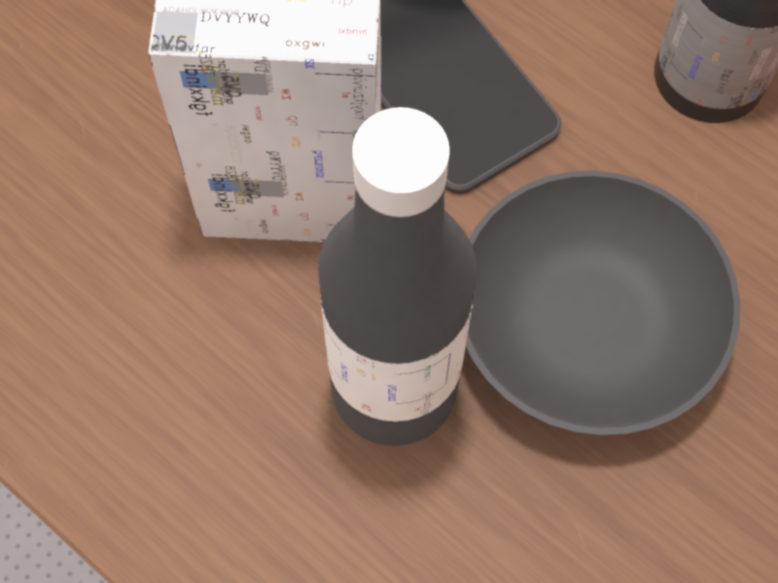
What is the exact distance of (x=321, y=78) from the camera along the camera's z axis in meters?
0.510

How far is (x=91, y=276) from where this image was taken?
0.644 m

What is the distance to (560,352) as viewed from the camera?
0.626m

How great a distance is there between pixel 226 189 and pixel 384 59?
13.1 centimetres

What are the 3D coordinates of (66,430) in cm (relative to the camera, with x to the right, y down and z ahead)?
(-15.1, 6.5, 61.4)

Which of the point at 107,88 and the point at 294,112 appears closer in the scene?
the point at 294,112

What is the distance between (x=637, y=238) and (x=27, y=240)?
0.300m

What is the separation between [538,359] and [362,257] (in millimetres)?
190

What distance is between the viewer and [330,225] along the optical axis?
63.4 centimetres

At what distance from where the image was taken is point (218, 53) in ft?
1.639

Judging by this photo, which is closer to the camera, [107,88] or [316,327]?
[316,327]

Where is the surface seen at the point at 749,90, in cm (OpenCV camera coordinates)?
(17.9, -10.0, 65.3)

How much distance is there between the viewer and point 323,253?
19.41 inches

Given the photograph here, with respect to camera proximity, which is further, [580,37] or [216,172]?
[580,37]

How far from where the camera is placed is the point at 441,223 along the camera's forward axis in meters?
0.446

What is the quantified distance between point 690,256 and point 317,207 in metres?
0.180

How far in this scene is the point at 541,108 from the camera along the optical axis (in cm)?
67.2
